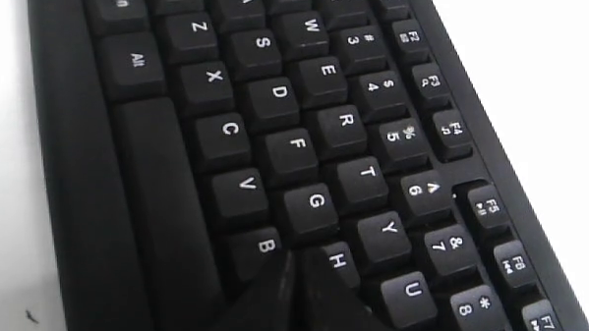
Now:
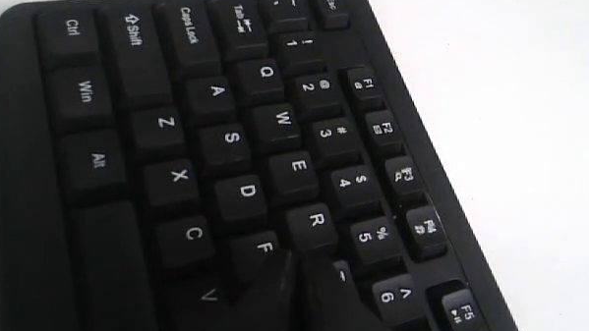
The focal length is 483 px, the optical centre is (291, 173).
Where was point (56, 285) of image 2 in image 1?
[105, 172]
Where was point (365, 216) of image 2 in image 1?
[392, 119]
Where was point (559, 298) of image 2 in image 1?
[579, 207]
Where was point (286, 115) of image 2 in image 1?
[314, 22]
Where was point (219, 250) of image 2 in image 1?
[255, 146]
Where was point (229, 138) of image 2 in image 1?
[260, 43]
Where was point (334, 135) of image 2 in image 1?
[362, 42]
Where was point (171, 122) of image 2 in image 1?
[204, 26]
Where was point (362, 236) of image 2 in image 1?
[390, 135]
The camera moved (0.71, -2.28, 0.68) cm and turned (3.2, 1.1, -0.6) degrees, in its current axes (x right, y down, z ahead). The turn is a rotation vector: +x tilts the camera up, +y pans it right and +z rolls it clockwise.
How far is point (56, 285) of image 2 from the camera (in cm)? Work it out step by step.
In image 1: (105, 172)
Lens distortion: small
Without the rotation = (105, 172) rotated by (-3.2, -1.1, 0.6) degrees = (94, 197)
Disparity in y = 197 − 285 = -88 px
Pixels from centre = 197 − 173 = 24 px
Depth = (focal length × move down − pixels from centre × move ahead) ÷ disparity = (483 × (-2.28) − 24 × 0.68) ÷ (-88) = (-1101.24 − 16.32) ÷ (-88) = -1117.56 ÷ (-88) = 12.7 cm
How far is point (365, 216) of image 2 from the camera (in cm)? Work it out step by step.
In image 1: (392, 119)
Lens distortion: small
Without the rotation = (392, 119) rotated by (-3.2, -1.1, 0.6) degrees = (382, 147)
Disparity in y = 147 − 216 = -69 px
Pixels from centre = 147 − 173 = -26 px
Depth = (focal length × move down − pixels from centre × move ahead) ÷ disparity = (483 × (-2.28) − (-26) × 0.68) ÷ (-69) = (-1101.24 − (-17.68)) ÷ (-69) = -1083.56 ÷ (-69) = 15.7 cm
